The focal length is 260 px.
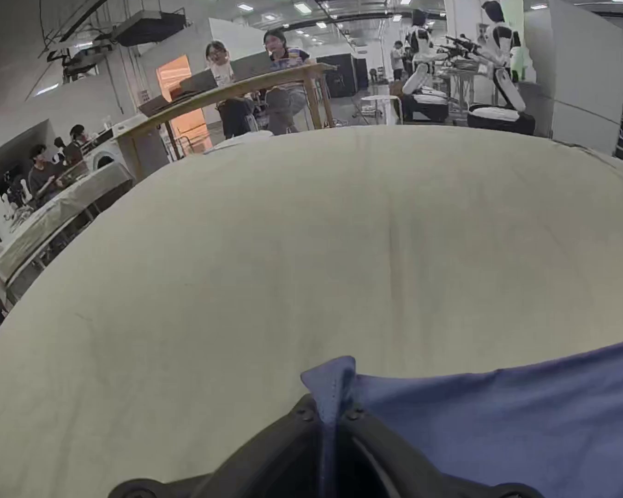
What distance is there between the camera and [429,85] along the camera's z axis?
9.302 feet

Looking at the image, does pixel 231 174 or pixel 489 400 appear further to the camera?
pixel 231 174

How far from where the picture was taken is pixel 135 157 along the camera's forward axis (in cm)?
186.9

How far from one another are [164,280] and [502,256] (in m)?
0.38

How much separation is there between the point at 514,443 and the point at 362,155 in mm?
528

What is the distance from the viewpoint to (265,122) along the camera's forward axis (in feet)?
7.09

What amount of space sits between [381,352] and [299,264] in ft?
0.41

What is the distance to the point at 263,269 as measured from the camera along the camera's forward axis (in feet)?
0.87

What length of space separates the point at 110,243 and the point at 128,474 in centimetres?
48.6

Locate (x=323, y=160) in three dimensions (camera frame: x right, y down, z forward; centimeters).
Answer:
(2.4, -18.7, 53.3)

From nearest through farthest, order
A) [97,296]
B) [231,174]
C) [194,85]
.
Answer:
[97,296] → [231,174] → [194,85]

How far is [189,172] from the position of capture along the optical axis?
73.4 centimetres

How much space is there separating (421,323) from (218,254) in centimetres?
23.9

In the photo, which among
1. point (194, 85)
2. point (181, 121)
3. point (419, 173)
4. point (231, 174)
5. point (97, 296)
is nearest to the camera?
point (97, 296)

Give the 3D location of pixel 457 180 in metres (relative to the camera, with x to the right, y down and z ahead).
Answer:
(0.224, -0.113, 0.365)

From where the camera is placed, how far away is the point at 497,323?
0.530 ft

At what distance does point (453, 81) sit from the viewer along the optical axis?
2.74 m

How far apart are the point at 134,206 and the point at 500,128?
9.444ft

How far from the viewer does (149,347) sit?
0.21 meters

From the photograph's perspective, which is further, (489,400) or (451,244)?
(451,244)

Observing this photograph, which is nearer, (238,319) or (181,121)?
(238,319)

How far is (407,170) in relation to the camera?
16.54 inches

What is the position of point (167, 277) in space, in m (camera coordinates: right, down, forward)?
(-0.179, 0.031, 0.294)
